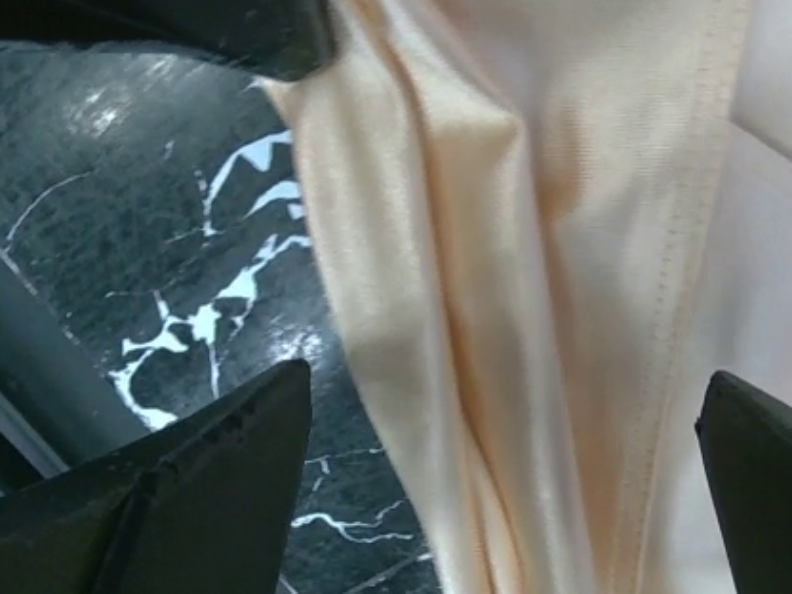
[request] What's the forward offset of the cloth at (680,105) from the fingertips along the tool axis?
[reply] About 5.2 cm
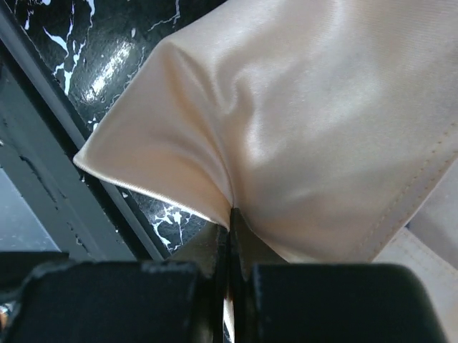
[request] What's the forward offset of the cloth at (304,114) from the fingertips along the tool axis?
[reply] About 0.9 cm
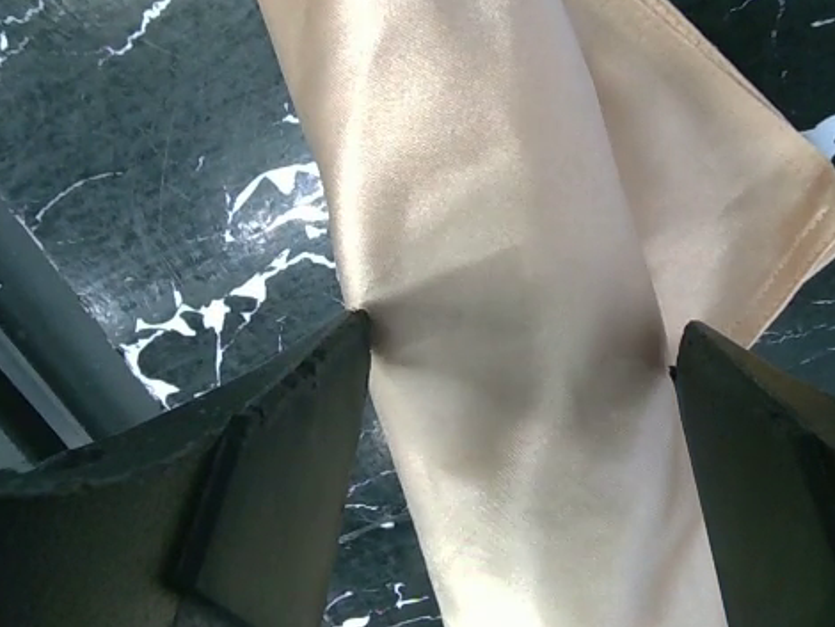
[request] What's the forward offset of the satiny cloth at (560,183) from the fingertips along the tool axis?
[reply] About 1.7 cm
